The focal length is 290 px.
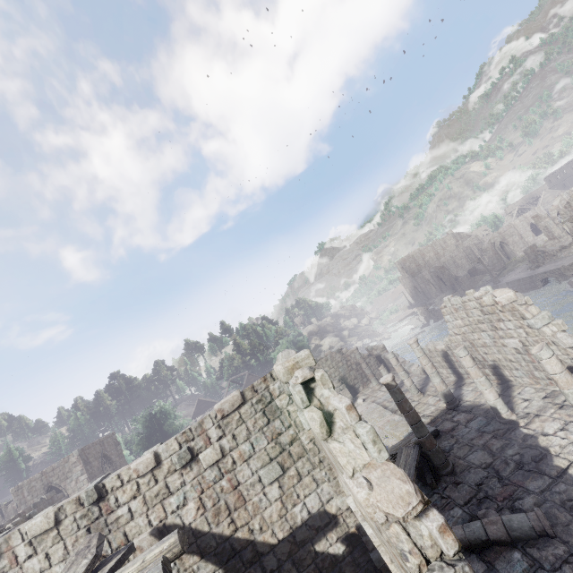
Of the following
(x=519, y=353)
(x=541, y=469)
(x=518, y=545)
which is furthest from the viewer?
(x=519, y=353)

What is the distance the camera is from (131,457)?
46.7 m

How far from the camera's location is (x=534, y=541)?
7.17m

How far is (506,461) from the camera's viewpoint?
392 inches

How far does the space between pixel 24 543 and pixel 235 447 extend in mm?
5310

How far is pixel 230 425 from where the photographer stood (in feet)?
26.1

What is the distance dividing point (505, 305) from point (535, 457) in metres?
5.70

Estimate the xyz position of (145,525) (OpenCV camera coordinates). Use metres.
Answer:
(-3.53, 5.99, 7.17)

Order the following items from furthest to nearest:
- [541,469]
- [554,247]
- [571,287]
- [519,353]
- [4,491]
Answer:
[4,491] > [554,247] > [571,287] > [519,353] > [541,469]

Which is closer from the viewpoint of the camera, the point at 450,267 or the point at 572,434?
the point at 572,434

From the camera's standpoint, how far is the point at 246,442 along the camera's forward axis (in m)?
7.87

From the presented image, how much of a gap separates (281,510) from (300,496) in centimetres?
59

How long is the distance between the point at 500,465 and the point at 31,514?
16.0 m

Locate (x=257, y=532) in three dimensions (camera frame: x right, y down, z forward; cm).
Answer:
(-75, 631, 736)

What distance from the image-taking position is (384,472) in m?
3.83

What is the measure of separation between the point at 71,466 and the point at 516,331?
34.4 m

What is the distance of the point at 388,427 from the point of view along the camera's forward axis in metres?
16.6

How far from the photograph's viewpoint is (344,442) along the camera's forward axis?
438 cm

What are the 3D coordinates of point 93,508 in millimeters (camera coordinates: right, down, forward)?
(-4830, 5547, 7172)

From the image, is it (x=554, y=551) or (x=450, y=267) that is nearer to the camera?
(x=554, y=551)

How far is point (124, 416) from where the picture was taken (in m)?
78.2

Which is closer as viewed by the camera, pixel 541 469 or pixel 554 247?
pixel 541 469

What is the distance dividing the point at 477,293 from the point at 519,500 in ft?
26.5
